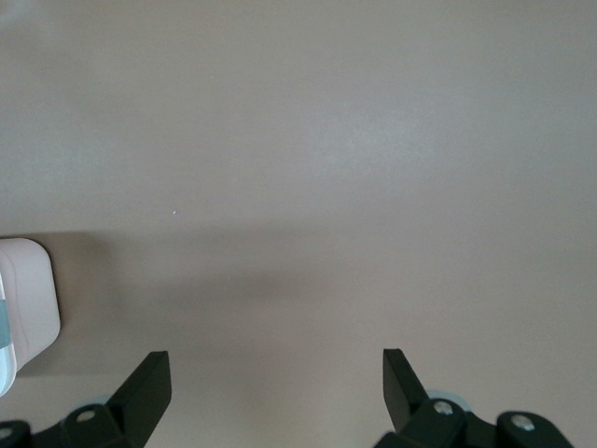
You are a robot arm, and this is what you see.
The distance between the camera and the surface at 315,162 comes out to 22.8 inches.
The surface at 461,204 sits 22.8 inches from the camera.
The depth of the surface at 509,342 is 23.9 inches.
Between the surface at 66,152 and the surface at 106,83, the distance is 5.2 inches.
